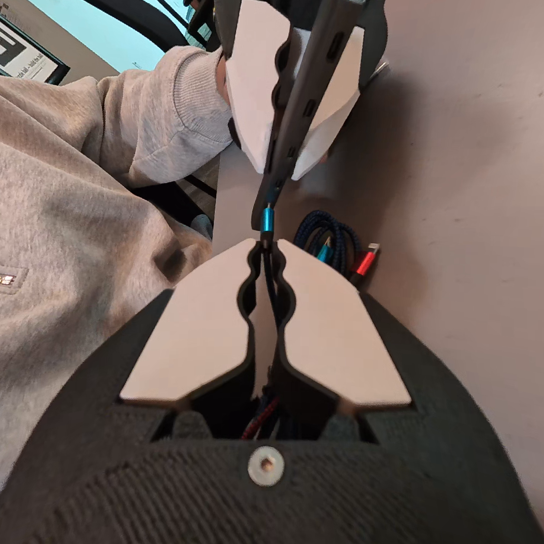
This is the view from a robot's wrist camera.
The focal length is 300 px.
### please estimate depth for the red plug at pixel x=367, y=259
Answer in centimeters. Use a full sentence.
From the lens, the red plug at pixel x=367, y=259 is about 15.5 cm away.

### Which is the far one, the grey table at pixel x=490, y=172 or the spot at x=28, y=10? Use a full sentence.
Comparing the spot at x=28, y=10 and the grey table at pixel x=490, y=172, the more distant object is the spot at x=28, y=10.

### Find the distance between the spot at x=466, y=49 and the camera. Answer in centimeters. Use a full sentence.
The distance from the camera to the spot at x=466, y=49 is 16.7 cm.

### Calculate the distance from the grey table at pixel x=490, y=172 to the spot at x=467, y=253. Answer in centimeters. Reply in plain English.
Straight-line distance, the grey table at pixel x=490, y=172 to the spot at x=467, y=253: 4.0 cm.

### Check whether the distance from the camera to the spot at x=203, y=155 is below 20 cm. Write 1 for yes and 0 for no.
0

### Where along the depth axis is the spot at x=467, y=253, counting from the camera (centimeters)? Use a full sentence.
The spot at x=467, y=253 has a depth from the camera of 13.1 cm.

